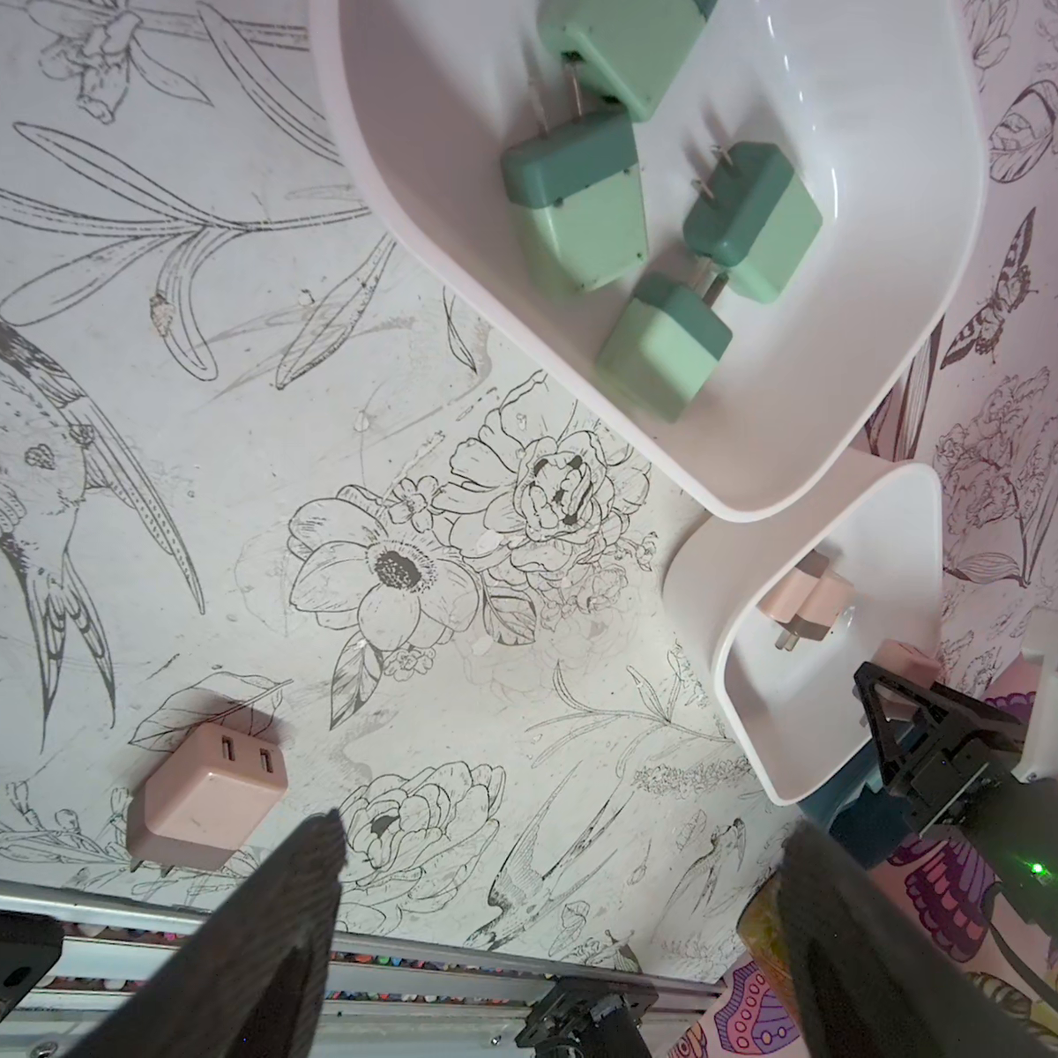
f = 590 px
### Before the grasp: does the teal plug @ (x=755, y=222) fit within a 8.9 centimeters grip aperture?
Yep

